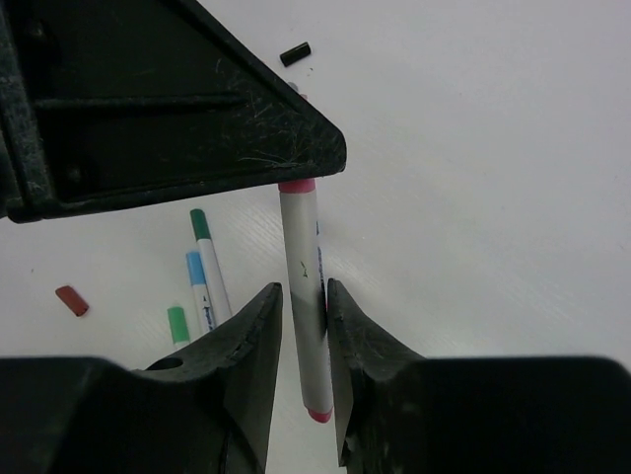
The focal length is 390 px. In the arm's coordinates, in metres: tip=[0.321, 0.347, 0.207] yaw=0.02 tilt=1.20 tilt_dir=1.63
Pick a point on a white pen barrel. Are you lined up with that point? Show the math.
White pen barrel: at (302, 257)
Where the gripper would land if it went straight down: (303, 290)
Error right in the picture ≈ 0.003 m
Error up in the picture ≈ 0.008 m
Picture right, in the arm's axes = (cos(yaw), sin(yaw)) = (cos(0.02), sin(0.02)) = (1.000, 0.020)
Picture up, in the arm's axes = (-sin(yaw), cos(yaw)) = (-0.020, 1.000)
Move = error right × picture right + error up × picture up = 0.003 × (1.000, 0.020) + 0.008 × (-0.020, 1.000) = (0.003, 0.008) m
New position = tip + move = (0.321, 0.347) + (0.003, 0.008) = (0.324, 0.355) m
Distance to move = √(0.003² + 0.008²) = 0.009 m
Lined up (within 0.02 m)? 0.009 < 0.02, so yes
